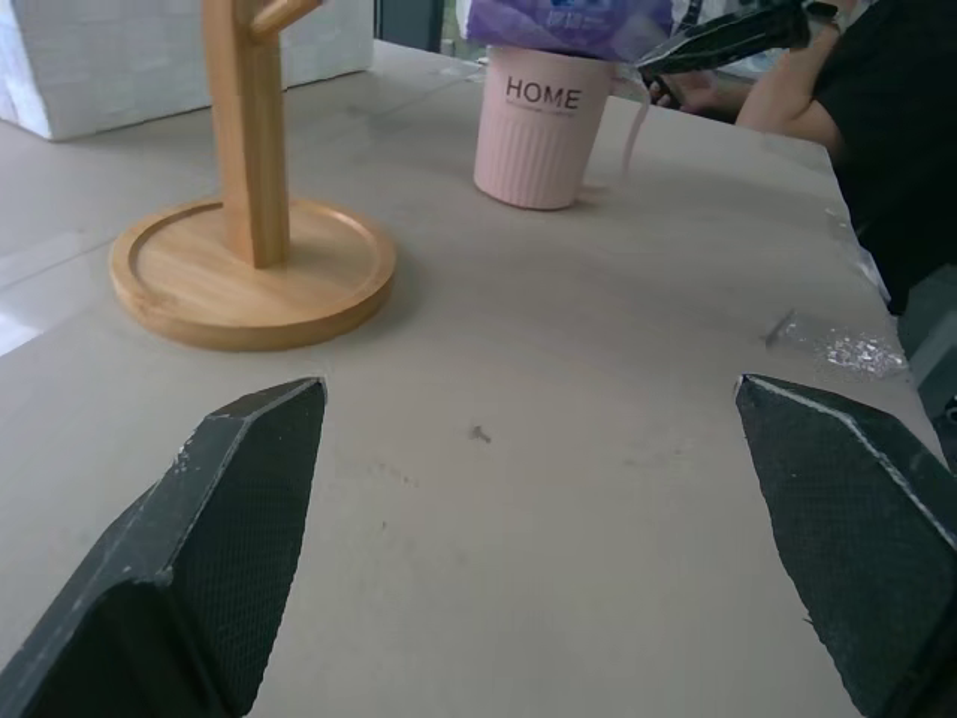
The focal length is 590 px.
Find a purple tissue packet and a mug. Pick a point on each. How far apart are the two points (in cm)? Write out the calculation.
Purple tissue packet: pixel (616, 30), depth ≈ 32.8 cm
Mug: pixel (543, 105), depth ≈ 34.8 cm
Difference across the image ≈ 5.2 cm
Depth difference = 34.8 - 32.8 = 2.0 cm
Distance = sqrt(difference across the image^2 + depth difference^2) = sqrt(5.2^2 + 2.0^2) = 5.6 cm
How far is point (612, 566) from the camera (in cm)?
18.3
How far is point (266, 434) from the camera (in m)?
0.077
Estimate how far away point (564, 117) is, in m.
0.353
